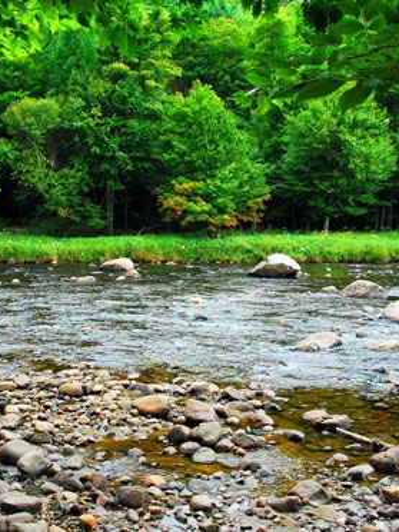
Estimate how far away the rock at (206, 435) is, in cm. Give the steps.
Endpoints: (191, 433), (224, 433)
Actual span: about 33.6 cm
Span in the image = 224 - 191 = 33 px
Focal length: about 490 px
Depth = focal length * actual span / span in the image = 490 * 33.6 / 33 = 498.9 cm
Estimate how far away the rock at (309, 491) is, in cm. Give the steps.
Endpoints: (288, 491), (330, 496)
Actual span: about 33.5 cm
Span in the image = sqrt((330 - 288)^2 + (496 - 491)^2) = 42 px
Depth = focal length * actual span / span in the image = 490 * 33.5 / 42 = 390.8 cm
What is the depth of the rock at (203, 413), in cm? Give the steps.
Endpoints: (183, 413), (216, 413)
Actual span: about 37.1 cm
Span in the image = 216 - 183 = 33 px
Depth = focal length * actual span / span in the image = 490 * 37.1 / 33 = 550.9 cm
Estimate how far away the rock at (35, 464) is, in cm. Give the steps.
Endpoints: (16, 464), (51, 464)
Actual span: about 30.3 cm
Span in the image = 51 - 16 = 35 px
Depth = focal length * actual span / span in the image = 490 * 30.3 / 35 = 424.2 cm
